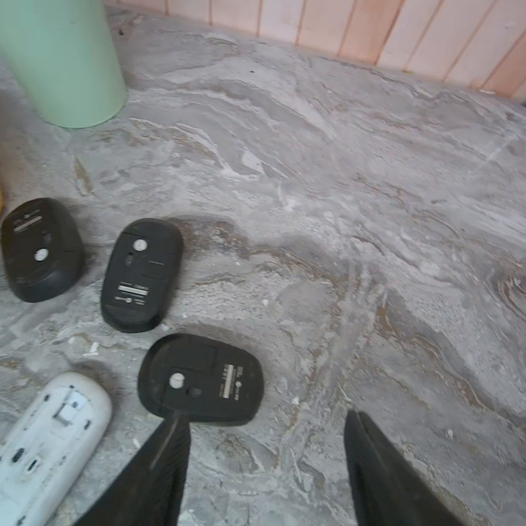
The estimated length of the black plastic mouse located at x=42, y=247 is 9.1 centimetres.
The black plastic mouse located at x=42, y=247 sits 24.9 centimetres from the camera.
